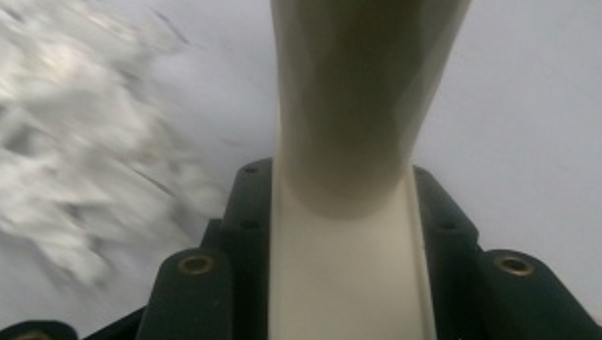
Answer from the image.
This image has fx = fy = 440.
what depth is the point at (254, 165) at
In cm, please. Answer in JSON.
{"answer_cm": 10.3}
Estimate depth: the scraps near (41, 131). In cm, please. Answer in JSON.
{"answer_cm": 16.0}
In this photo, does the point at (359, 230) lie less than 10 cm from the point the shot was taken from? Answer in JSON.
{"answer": true}
